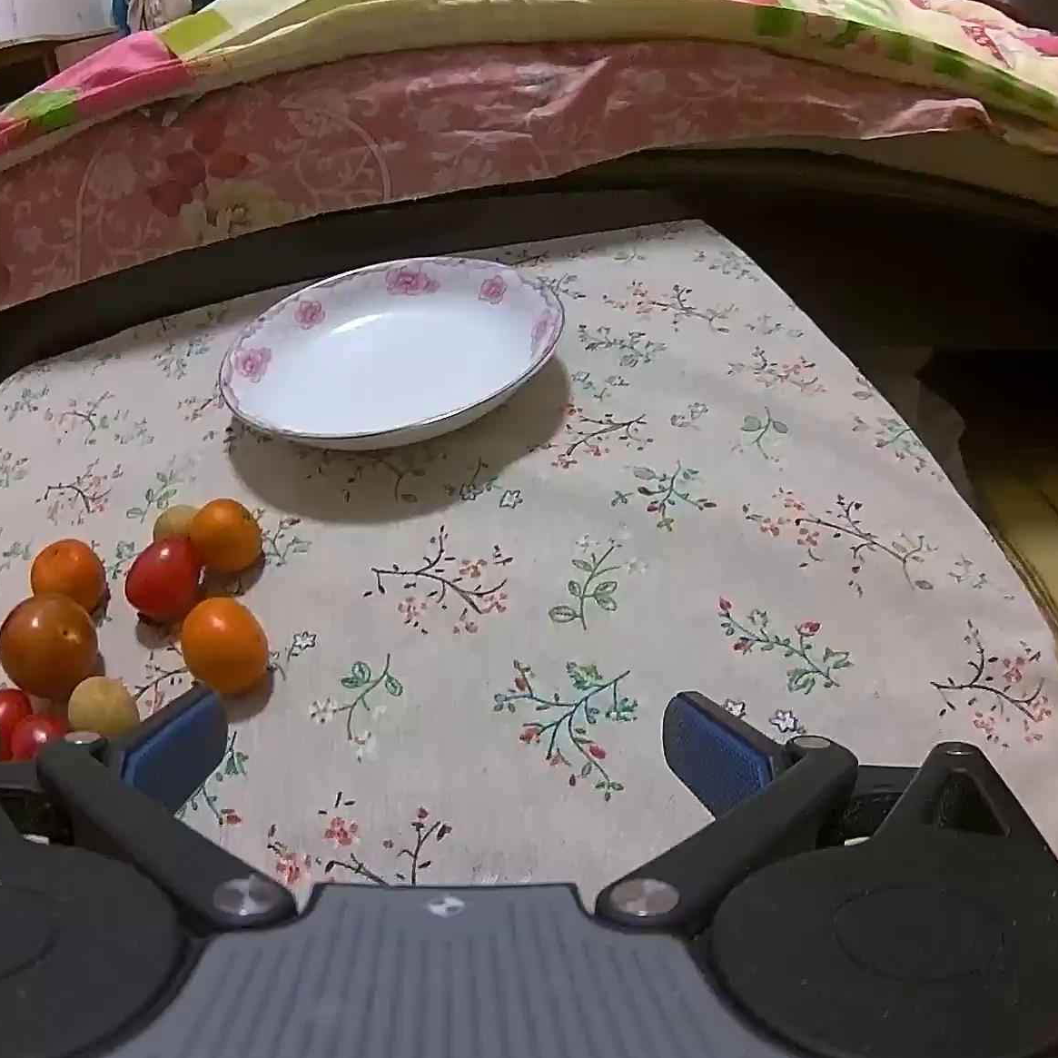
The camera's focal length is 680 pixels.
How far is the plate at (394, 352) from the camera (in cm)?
34.3
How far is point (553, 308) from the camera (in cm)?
33.1
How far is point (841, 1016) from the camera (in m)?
0.035
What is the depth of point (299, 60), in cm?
38.3
